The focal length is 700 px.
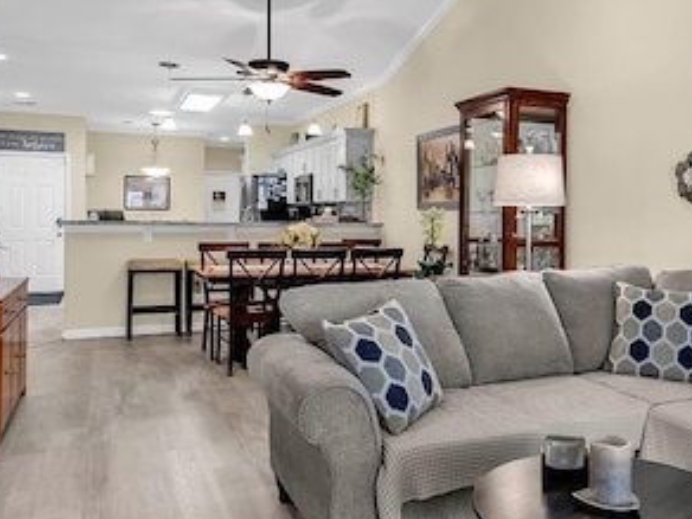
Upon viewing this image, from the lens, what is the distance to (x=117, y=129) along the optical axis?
37.1ft

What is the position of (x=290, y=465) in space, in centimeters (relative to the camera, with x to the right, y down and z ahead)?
(-20, 77, 273)

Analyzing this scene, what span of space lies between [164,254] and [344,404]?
5.17 metres

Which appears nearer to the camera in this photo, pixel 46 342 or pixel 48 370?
pixel 48 370

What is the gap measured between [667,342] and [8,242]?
9555mm

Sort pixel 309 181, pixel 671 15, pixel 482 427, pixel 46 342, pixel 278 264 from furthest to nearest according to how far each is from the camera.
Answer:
pixel 309 181
pixel 46 342
pixel 278 264
pixel 671 15
pixel 482 427

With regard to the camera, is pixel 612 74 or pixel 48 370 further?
pixel 48 370

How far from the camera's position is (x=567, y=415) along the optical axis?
2.51 meters

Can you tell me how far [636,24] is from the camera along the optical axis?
12.7 ft

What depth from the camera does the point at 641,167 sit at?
3863 millimetres

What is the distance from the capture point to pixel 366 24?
21.0ft

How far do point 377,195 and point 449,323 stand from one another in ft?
15.7

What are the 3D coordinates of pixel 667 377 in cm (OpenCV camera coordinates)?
(142, 52, 298)

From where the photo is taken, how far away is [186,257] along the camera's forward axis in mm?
7153

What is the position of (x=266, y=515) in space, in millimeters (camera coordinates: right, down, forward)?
(-297, 1004, 2875)

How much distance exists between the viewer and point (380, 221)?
7.62 meters

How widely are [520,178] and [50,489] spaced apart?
8.99 feet

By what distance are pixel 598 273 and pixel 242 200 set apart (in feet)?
28.2

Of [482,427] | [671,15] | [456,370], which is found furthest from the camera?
[671,15]

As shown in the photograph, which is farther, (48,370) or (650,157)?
(48,370)

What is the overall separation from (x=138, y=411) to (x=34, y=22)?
3.82 m

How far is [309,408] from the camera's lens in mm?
2218

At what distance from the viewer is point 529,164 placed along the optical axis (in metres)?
3.84
